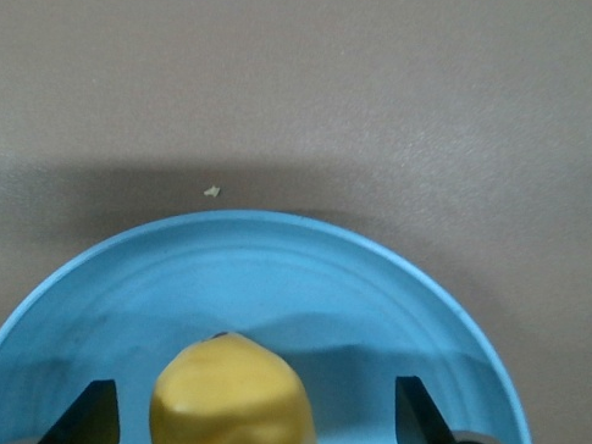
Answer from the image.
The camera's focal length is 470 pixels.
Which of the two, the potato at x=234, y=428 or the spot at x=253, y=37, is further from the camera?
Probably the spot at x=253, y=37.
i need the depth for the light-blue plate at x=261, y=271
Roughly is fine.
I'd estimate 17 centimeters.
how far away is the potato at x=234, y=428 from the small crumb at x=212, y=189
Roughly is fine.
My estimate is 8 centimeters.
the depth at the spot at x=66, y=334? Roughly is fine.
Looks like 17 centimeters.
How much distance lies between the spot at x=529, y=394 and the light-blue plate at x=261, y=271, point to point? Roughly is fine.
It comes to 11 centimeters.
